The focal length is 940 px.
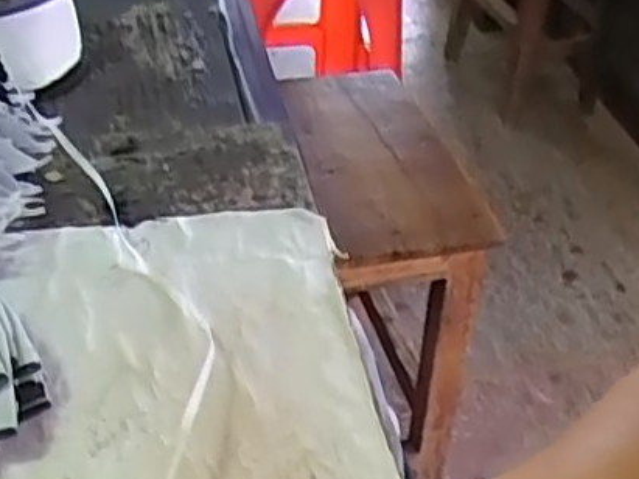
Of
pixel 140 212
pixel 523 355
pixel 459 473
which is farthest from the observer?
pixel 523 355

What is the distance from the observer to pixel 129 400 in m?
0.39

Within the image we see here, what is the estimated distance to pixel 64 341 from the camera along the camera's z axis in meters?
0.41

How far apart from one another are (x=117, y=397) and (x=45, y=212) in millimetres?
136

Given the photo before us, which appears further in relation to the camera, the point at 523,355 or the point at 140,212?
the point at 523,355

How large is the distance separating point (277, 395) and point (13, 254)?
15.3cm

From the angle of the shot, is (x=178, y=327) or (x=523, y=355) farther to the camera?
(x=523, y=355)

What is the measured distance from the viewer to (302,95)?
1.07m

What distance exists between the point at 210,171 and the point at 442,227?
1.366 feet

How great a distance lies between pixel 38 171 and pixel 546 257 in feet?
4.33

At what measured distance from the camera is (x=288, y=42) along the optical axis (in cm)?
207.2

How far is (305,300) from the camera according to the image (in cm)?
45.0

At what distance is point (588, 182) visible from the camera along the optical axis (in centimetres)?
190.6

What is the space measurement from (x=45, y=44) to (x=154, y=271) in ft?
0.70

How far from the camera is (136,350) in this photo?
40.9cm

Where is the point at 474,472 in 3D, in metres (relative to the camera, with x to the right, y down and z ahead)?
(0.213, 0.318, 1.274)

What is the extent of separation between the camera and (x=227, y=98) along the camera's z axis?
600 mm

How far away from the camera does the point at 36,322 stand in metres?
0.43

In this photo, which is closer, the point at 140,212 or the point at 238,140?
the point at 140,212

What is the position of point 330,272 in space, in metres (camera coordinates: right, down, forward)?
(0.005, 0.017, 0.467)

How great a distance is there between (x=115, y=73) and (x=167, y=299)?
0.24 metres

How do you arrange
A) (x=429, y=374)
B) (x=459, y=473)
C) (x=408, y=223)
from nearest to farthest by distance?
1. (x=408, y=223)
2. (x=429, y=374)
3. (x=459, y=473)

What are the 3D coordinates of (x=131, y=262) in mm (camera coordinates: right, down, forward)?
(-93, 11, 463)
